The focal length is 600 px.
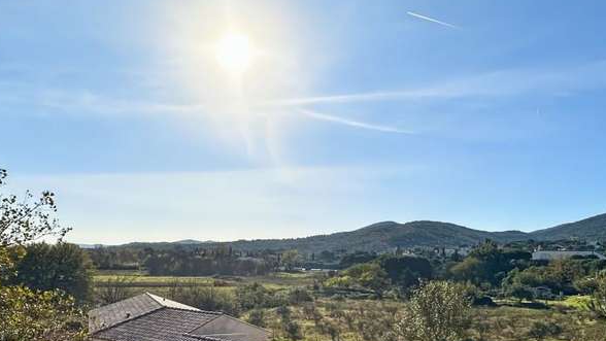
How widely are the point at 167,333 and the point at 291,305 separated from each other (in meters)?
25.0

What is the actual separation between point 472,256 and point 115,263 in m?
44.8

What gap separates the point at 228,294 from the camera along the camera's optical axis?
1860 inches

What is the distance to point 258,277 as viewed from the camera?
7519 cm

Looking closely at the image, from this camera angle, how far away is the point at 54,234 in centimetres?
1056

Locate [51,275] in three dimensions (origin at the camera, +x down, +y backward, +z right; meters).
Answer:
(7.05, -39.26, -16.65)

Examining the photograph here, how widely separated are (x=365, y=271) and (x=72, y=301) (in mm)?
56324

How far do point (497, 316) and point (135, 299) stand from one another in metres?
23.7

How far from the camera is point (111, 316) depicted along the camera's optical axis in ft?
95.4

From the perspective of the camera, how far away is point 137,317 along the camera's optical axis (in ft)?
84.1

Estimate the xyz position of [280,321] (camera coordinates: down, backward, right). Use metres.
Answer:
(10.24, -39.40, -1.47)

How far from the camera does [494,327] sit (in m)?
35.1

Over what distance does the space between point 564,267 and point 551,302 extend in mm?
14611

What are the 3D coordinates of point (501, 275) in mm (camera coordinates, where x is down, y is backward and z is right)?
(12215, -67855, 22793)

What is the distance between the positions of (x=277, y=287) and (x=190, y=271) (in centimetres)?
1845

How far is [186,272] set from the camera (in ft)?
235

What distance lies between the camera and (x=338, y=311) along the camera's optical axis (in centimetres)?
4399

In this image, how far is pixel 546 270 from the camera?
6426cm
